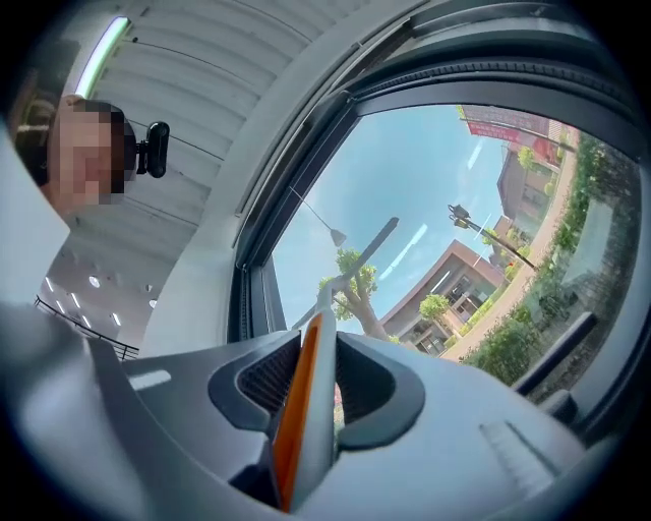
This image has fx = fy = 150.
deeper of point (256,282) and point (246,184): point (246,184)
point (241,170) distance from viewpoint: 104.1 centimetres
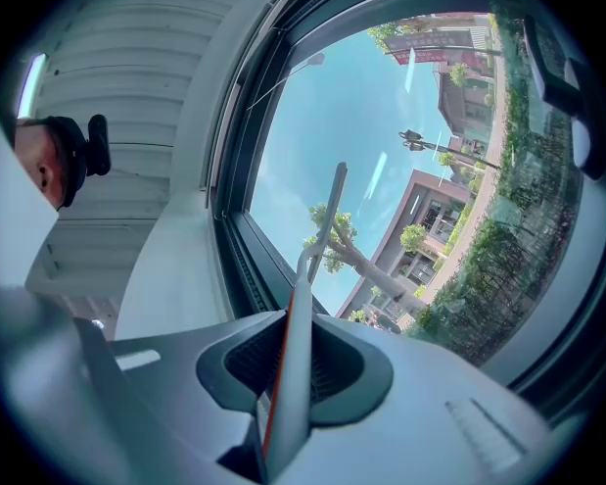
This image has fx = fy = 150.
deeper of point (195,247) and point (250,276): point (195,247)
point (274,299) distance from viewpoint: 26.2 centimetres
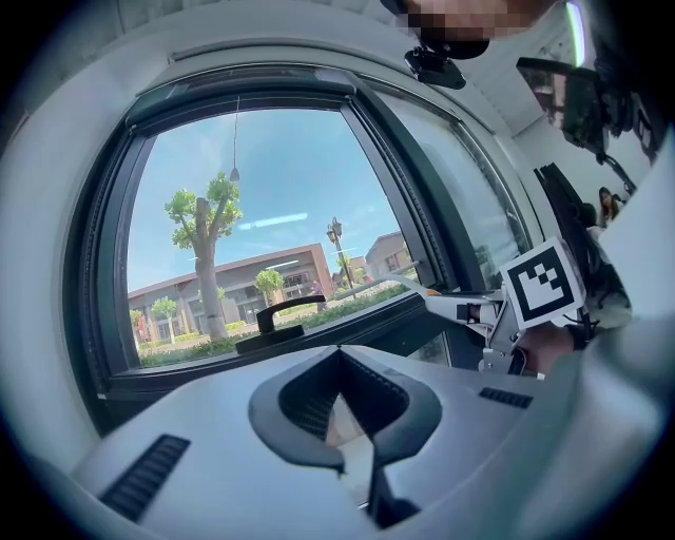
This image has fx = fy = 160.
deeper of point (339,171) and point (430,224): point (339,171)
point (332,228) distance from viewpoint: 39.1 centimetres
